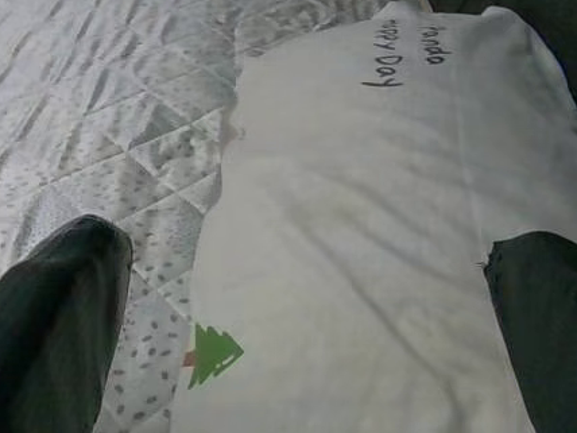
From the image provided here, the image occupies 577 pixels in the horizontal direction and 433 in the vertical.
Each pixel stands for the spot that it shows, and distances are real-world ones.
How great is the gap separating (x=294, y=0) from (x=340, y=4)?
0.264 ft

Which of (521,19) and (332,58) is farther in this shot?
(521,19)

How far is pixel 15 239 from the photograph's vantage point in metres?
0.551

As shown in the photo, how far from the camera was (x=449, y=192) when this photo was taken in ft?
1.151

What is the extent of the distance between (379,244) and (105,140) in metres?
0.456

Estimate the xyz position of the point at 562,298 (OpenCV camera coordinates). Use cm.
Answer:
(3.9, 1.2, 8.0)

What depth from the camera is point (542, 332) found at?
86mm

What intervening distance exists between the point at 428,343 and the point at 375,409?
1.73 inches

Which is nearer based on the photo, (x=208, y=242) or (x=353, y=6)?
(x=208, y=242)

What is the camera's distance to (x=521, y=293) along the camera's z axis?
92 millimetres

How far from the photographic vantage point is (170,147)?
0.670 meters

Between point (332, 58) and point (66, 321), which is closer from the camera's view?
point (66, 321)

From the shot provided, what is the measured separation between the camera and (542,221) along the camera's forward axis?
333 millimetres

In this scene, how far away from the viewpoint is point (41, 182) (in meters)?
0.613

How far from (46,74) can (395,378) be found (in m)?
0.703

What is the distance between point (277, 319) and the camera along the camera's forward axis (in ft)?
1.062

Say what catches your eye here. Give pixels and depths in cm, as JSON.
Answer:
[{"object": "small green tree", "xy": [213, 354], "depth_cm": 33.7}]

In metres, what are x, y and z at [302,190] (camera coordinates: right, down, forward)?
(0.010, -0.018, 0.382)
